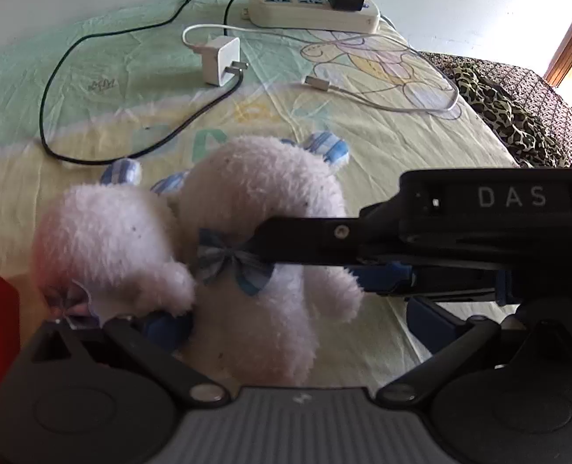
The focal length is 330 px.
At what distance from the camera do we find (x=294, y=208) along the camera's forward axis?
126mm

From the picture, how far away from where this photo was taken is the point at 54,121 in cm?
23.1

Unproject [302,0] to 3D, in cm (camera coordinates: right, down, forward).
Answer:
(1.7, -28.4, 32.9)

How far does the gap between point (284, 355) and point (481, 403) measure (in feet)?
0.275

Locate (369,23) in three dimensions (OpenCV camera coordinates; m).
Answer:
(0.102, -0.264, 0.343)

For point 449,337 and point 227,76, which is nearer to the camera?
point 449,337

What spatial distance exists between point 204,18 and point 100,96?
188 mm

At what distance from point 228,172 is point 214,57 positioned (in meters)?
0.170

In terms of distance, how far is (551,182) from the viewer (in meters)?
0.064

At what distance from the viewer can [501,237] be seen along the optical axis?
0.070 meters

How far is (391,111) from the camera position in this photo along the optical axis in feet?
0.910

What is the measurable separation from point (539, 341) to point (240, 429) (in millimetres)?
81

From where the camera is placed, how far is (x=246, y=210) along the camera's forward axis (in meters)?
0.128

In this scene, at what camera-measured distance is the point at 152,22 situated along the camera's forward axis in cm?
33.5

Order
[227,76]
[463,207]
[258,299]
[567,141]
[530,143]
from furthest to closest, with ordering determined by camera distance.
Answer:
[567,141] > [530,143] > [227,76] > [258,299] > [463,207]

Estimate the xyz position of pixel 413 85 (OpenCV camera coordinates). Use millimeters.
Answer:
(136, -157, 308)

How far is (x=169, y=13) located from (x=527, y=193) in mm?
458

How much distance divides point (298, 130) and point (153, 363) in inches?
8.41

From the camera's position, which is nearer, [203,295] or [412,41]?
[203,295]

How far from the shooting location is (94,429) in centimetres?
4.5

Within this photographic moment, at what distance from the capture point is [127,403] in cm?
5.4

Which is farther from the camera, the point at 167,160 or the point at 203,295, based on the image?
the point at 167,160

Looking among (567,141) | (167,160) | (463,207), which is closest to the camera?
(463,207)
